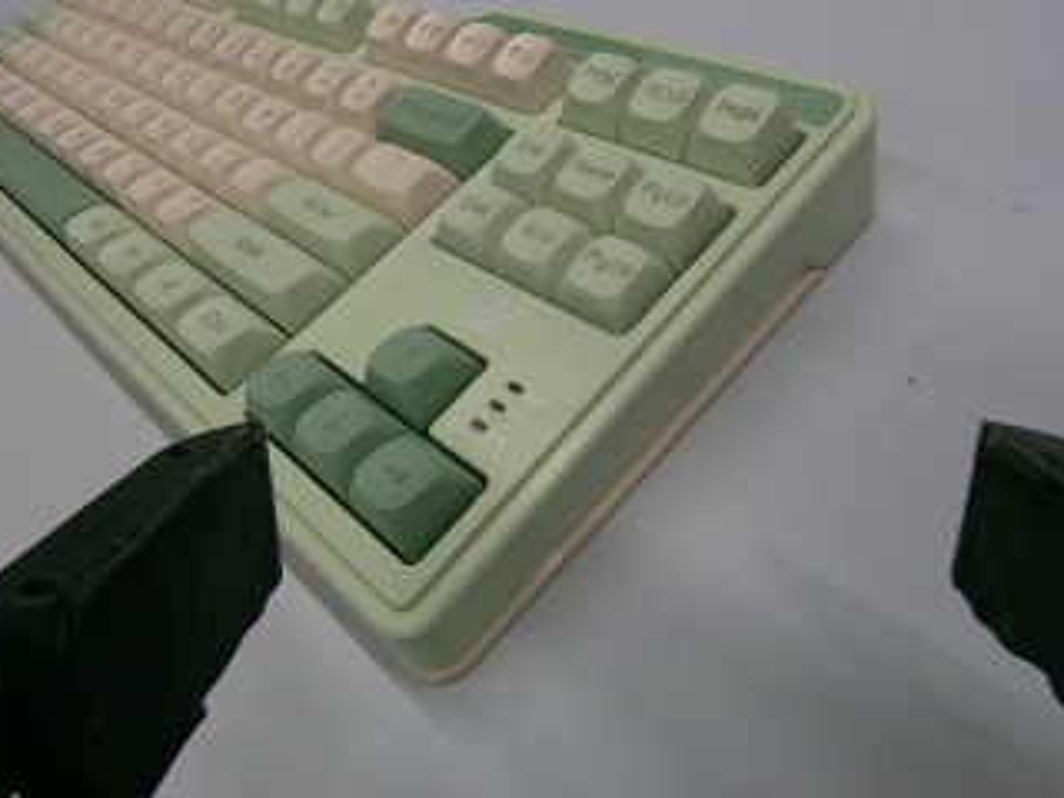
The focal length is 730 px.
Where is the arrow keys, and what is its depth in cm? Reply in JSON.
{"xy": [364, 437], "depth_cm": 13.1}
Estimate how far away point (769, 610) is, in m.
0.127
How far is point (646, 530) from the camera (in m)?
0.141
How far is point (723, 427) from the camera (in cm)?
15.2
